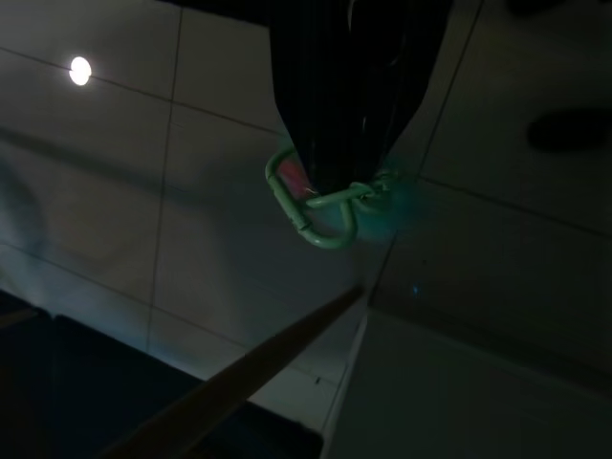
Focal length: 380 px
Prompt: Depth of point (x=151, y=194) from the viewer? Write numbers in words.
Response: Ninety-eight centimetres

Prompt: Depth to point (x=316, y=383), please. Write numbers in words.
Response: One hundred four centimetres

Prompt: Depth reading at point (x=396, y=256)? Write numbers in words.
Response: Eighty-four centimetres

Prompt: Give me the depth of point (x=70, y=34). Write numbers in words.
Response: Eighty-nine centimetres

